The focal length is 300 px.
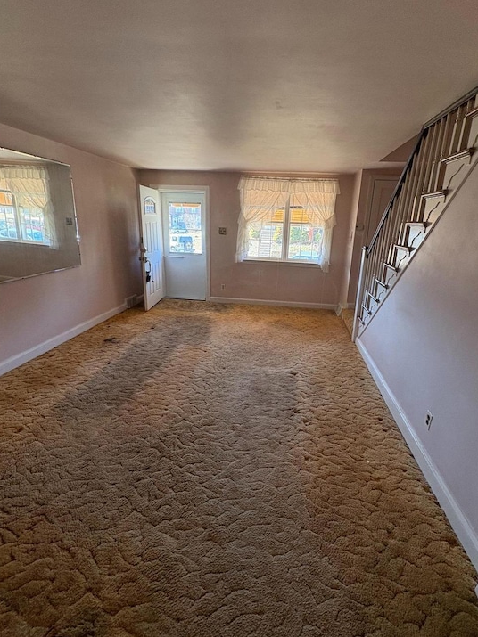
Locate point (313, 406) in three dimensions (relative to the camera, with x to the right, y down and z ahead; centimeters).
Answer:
(65, 76, 261)

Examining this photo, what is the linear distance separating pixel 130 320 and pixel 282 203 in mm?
3045

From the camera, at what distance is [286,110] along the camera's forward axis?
6.86ft

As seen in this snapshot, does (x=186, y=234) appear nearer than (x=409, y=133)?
No

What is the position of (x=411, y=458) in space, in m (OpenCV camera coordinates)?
(1.19, 0.96, 2.06)

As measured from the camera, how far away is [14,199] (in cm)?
287

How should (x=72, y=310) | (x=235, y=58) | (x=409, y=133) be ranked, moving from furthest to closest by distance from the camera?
(x=72, y=310)
(x=409, y=133)
(x=235, y=58)

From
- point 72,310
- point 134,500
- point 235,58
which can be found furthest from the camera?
point 72,310

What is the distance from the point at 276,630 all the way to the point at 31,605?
976mm

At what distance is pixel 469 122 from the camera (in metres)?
1.72

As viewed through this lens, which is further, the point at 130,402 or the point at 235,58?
the point at 130,402

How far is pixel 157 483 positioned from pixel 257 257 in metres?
4.12

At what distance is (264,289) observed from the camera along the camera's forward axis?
547 cm

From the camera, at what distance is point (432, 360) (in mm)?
1907

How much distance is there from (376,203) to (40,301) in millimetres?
4660

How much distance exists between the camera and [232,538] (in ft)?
5.03

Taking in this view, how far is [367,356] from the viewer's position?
3.32 meters

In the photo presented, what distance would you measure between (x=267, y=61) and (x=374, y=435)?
249cm

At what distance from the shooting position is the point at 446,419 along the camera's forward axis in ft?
5.61

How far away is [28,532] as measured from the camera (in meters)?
1.59

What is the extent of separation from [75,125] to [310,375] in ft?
10.5

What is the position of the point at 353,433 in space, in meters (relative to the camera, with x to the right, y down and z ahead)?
(0.88, 0.87, 2.30)

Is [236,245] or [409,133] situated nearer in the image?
[409,133]
